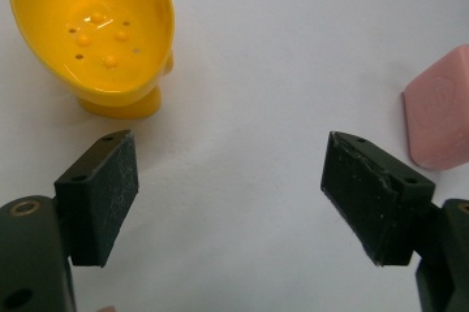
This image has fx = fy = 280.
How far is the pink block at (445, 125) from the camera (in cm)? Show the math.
Actual span ≈ 8.0 cm
Endpoints: (445, 56), (445, 169)
Span in pixels = 169 - 56 = 113 px
Distance = focal length × actual span / span in pixels = 280 × 8.0 / 113 = 19.8 cm
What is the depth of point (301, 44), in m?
0.236
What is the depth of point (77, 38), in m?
0.160
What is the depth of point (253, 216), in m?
0.160
